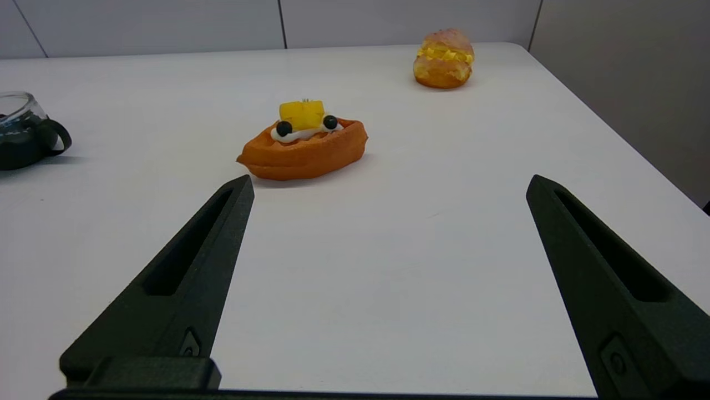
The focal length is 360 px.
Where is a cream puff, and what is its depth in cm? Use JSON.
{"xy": [444, 59], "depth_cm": 45.7}
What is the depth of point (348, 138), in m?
0.337
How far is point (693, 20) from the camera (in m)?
0.560
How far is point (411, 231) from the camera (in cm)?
29.7
